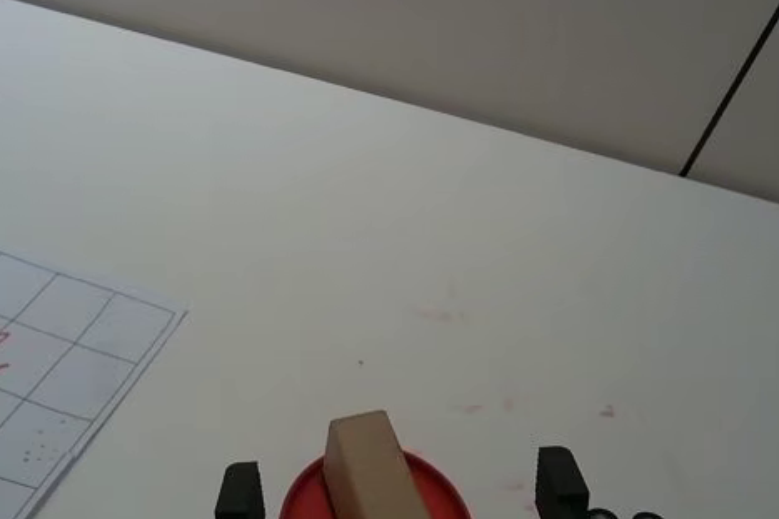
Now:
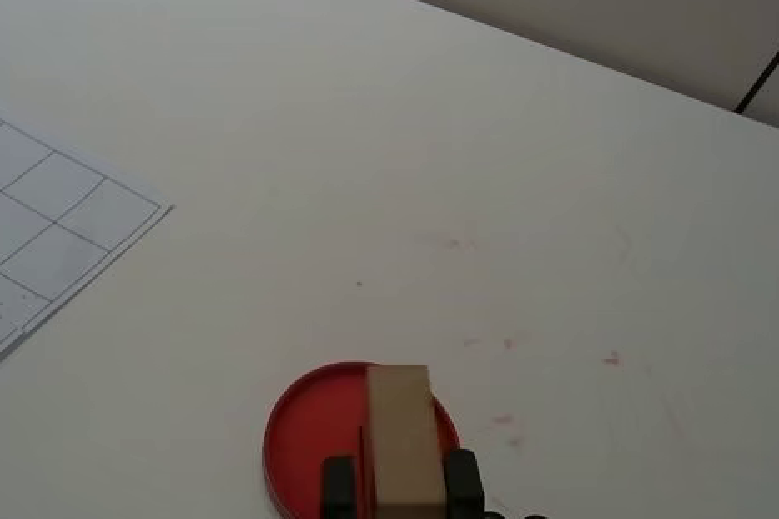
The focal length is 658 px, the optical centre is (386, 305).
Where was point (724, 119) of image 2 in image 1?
[674, 183]
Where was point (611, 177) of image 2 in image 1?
[581, 244]
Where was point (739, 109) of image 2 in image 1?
[684, 172]
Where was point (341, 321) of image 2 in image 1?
[346, 401]
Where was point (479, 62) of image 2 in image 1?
[446, 148]
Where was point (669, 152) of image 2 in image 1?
[630, 217]
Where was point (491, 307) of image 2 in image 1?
[488, 376]
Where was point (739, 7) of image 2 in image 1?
[671, 84]
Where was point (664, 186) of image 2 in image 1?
[631, 248]
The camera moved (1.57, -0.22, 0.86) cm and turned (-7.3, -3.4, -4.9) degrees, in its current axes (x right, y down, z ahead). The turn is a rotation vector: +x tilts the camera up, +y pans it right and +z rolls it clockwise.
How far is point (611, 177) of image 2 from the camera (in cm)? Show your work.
In image 1: (581, 244)
Lens distortion: small
With the camera's turn undone = (581, 244) rotated by (7.3, 3.4, 4.9) degrees = (637, 175)
Disparity in x = 637 - 611 = 26 px
Pixels from centre = 637 - 386 = 251 px
Depth = (focal length * move right - pixels from centre * move ahead) / disparity = (658 * 1.57 - 251 * 0.86) / 26 = (1033.06 - 215.86) / 26 = 817.2 / 26 = 31.4 cm
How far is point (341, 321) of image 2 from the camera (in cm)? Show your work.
In image 1: (346, 401)
Lens distortion: small
With the camera's turn undone = (346, 401) rotated by (7.3, 3.4, 4.9) degrees = (381, 314)
Disparity in x = 381 - 341 = 40 px
Pixels from centre = 381 - 386 = -5 px
Depth = (focal length * move right - pixels from centre * move ahead) / disparity = (658 * 1.57 - (-5) * 0.86) / 40 = (1033.06 - (-4.3)) / 40 = 1037.36 / 40 = 25.9 cm
